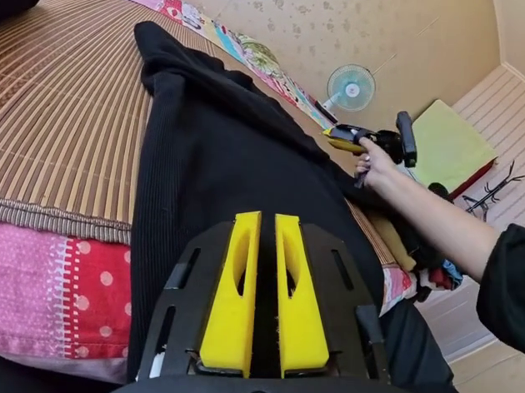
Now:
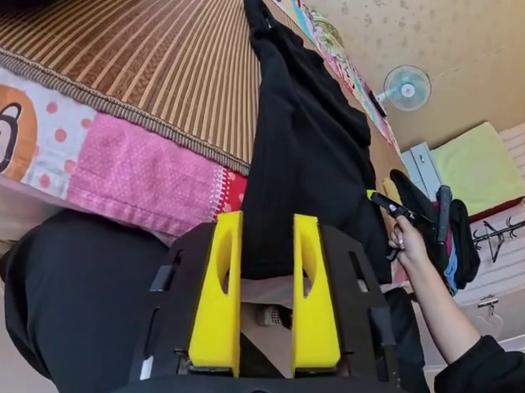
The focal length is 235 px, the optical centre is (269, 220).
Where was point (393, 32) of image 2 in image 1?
[324, 36]
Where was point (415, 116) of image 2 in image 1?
[365, 113]
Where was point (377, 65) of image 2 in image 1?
[316, 73]
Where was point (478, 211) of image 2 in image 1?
[455, 188]
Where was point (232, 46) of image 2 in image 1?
[116, 72]
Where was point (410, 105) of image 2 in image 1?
[358, 104]
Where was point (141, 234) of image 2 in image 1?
out of view
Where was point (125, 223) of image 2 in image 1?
out of view
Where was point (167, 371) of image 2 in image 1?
on the gripper
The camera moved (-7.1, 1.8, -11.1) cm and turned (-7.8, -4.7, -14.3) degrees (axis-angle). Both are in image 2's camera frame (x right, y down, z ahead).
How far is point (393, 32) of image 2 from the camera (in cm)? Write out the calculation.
Match in image 1: (324, 36)
Lens distortion: too large to triangulate
Depth by eye ~ 133.7 cm
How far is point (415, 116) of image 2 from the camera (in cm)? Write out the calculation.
Match in image 1: (365, 113)
Lens distortion: too large to triangulate
Depth by eye ~ 206.0 cm
